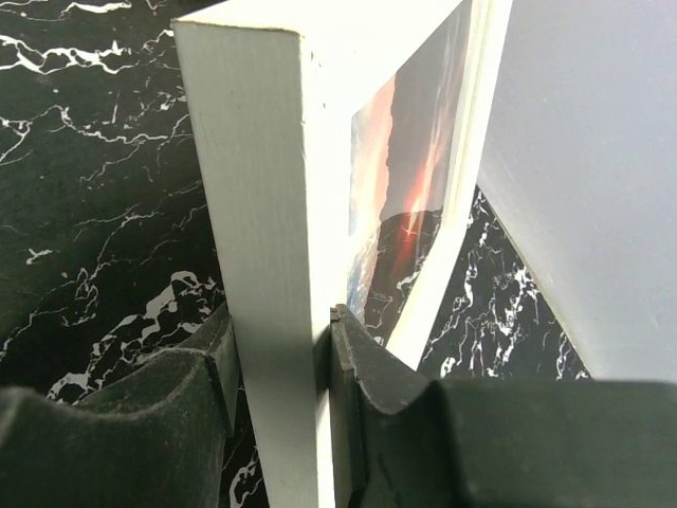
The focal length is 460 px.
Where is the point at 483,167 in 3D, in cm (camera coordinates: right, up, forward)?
(22.4, 13.4, 72.7)

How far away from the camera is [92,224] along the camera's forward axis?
0.988 ft

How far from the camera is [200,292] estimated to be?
0.340 metres

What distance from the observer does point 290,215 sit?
9.7cm

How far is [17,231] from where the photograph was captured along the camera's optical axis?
269 millimetres

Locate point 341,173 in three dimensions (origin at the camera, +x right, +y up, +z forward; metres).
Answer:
(0.000, 0.019, 0.111)

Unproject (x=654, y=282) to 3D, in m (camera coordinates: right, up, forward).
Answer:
(0.449, -0.040, 0.678)

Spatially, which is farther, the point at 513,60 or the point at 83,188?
the point at 513,60

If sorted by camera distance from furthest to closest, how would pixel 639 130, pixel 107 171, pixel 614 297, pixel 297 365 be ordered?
pixel 614 297
pixel 639 130
pixel 107 171
pixel 297 365

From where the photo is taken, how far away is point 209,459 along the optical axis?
9.0 cm

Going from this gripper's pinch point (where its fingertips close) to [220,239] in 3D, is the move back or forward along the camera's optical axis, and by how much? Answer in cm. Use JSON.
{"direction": "back", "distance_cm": 4.3}

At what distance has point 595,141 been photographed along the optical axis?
63.3cm

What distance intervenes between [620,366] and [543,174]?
0.346 meters

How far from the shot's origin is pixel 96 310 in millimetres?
285

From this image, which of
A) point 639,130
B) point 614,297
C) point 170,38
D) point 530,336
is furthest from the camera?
point 614,297

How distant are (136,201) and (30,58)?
0.400 ft

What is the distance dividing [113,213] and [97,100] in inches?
3.61

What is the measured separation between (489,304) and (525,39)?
35.2 cm

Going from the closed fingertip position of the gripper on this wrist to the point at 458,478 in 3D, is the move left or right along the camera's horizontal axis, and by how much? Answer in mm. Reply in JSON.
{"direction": "right", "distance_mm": 26}

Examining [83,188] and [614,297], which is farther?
[614,297]

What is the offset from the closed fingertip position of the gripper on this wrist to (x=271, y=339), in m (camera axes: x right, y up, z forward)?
(-0.001, -0.003, -0.028)

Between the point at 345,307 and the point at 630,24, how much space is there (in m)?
0.613

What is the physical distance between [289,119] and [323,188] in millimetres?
19

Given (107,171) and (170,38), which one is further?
(170,38)

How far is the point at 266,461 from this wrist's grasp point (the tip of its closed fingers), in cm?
5.3

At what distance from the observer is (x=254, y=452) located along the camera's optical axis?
0.327m

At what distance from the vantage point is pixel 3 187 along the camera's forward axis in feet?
0.889
